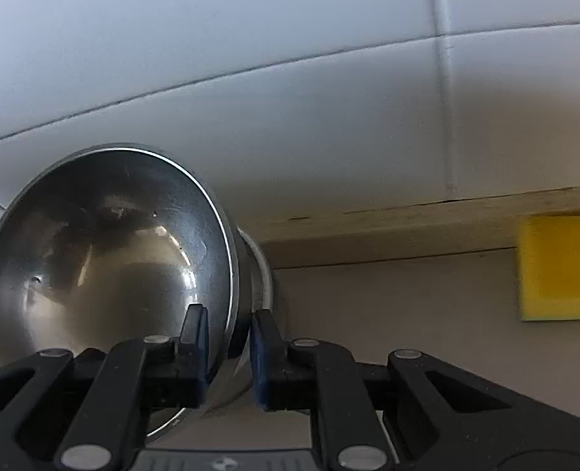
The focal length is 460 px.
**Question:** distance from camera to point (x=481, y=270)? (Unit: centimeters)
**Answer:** 29.9 centimetres or so.

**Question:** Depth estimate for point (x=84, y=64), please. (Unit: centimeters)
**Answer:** It's about 20.3 centimetres away.

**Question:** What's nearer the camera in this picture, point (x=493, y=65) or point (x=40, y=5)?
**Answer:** Point (x=40, y=5) sits closer.

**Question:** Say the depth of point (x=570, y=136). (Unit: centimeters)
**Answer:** About 22.9 centimetres.

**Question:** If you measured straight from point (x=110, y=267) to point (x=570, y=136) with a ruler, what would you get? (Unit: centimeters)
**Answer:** They're about 24.8 centimetres apart.

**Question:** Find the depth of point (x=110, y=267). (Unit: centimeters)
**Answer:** The depth is 18.1 centimetres.

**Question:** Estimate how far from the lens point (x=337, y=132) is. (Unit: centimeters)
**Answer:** 24.3 centimetres, roughly.

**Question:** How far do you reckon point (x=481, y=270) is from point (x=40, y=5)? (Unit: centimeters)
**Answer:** It comes to 30.0 centimetres.

